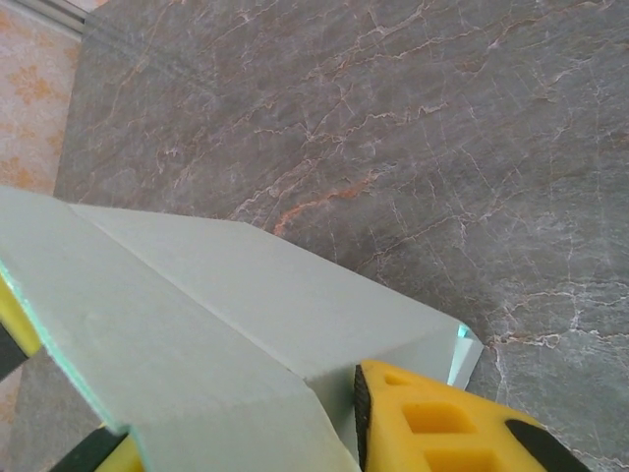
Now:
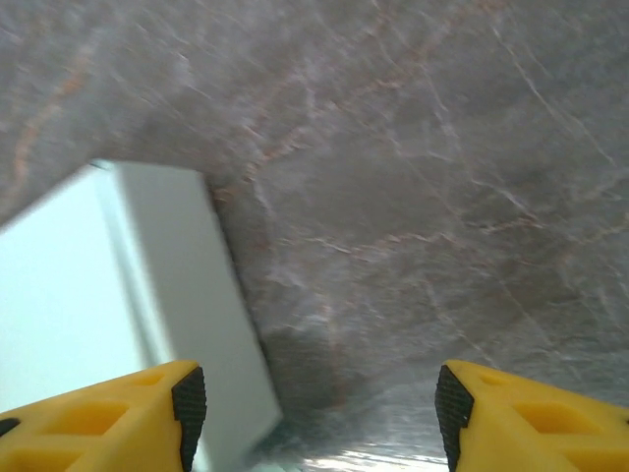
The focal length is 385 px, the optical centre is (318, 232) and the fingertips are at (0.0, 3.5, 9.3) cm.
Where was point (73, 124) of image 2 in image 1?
[338, 222]
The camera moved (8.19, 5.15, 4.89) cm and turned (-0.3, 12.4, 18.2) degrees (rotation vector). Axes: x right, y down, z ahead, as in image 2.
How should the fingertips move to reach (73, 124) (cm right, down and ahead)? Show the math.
Match in image 1: (338, 222)
Lens distortion: small
Without the rotation = (338, 222) rotated by (0.3, -12.4, -18.2) degrees = (251, 227)
Shift in x = 251 − 73 = 178 px
Pixels from centre = 251 − 318 = -67 px
Depth = (focal length × move right − pixels from centre × move ahead) ÷ shift = (385 × 8.19 − (-67) × 4.89) ÷ 178 = (3153.15 − (-327.63)) ÷ 178 = 3480.78 ÷ 178 = 19.6 cm
Right of the camera ≈ -12.6 cm
Down from the camera ≈ -5.6 cm
From the fingertips = (right, down, depth) − fingertips = (-12.6, -5.6, 19.6) − (0.0, 3.5, 9.3) = (-12.6, -9.1, 10.3) cm
Between the fingers? no
